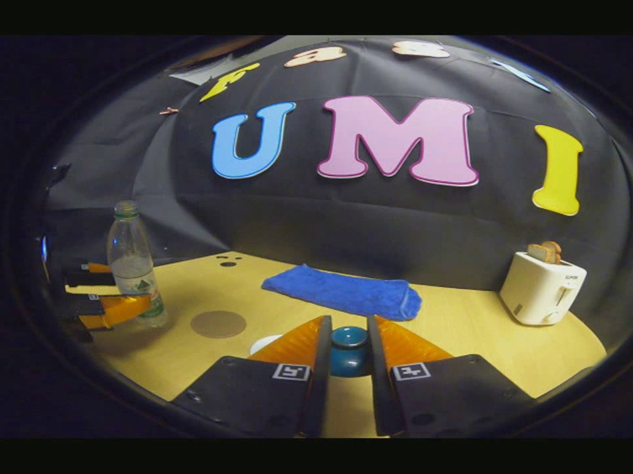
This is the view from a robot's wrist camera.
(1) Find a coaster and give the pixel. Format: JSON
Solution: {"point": [218, 324]}
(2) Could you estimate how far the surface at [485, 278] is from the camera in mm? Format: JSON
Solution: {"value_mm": 420}
